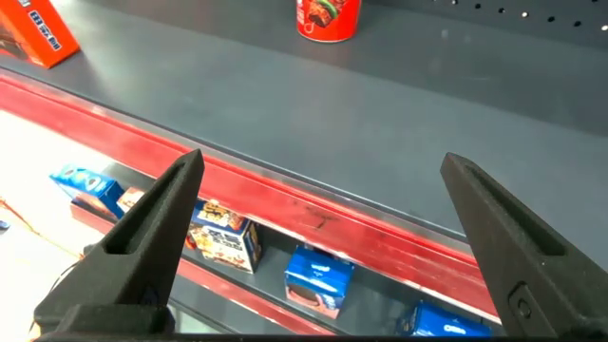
The distance between the lens and the spot at pixel (258,20) is 340 mm.
The depth at the spot at pixel (502,222) is 87 mm.
Measured from the camera, the spot at pixel (204,34) sits behind the spot at pixel (104,279) by 256 mm.
From the lens, the spot at pixel (361,85) is about 271 mm away.
Looking through the camera, the spot at pixel (325,54) is about 298 mm away.
distance from the spot at pixel (361,85) to the spot at pixel (258,20) is roughly 152 mm
In the real scene, the spot at pixel (502,222) and the spot at pixel (204,34) are separated by 327 mm, point to point.
The distance between the lens and the spot at pixel (73,169) is 618 mm.
